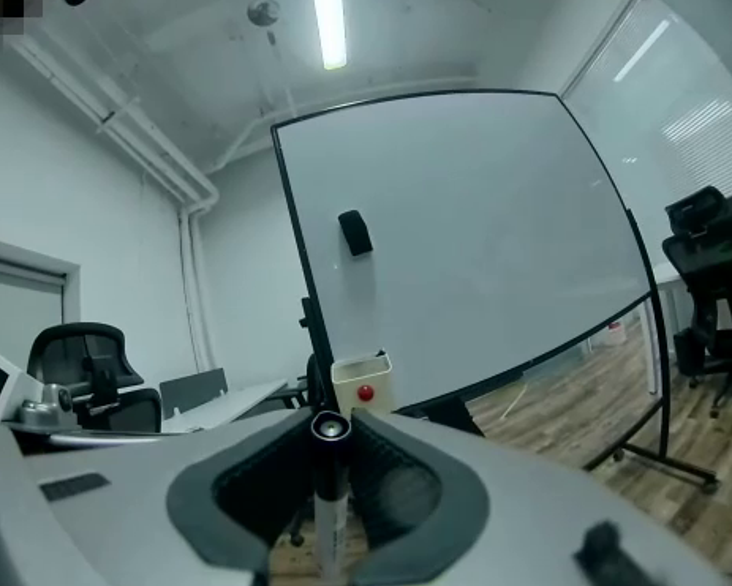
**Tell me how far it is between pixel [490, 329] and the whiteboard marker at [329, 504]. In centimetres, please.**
about 57.2 centimetres

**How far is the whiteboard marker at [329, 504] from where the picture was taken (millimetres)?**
about 97 millimetres

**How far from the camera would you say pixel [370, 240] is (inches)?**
about 21.9 inches

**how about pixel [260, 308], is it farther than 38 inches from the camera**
yes

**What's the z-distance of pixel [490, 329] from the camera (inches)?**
about 22.3 inches

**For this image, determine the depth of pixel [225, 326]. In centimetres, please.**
about 227.7 centimetres

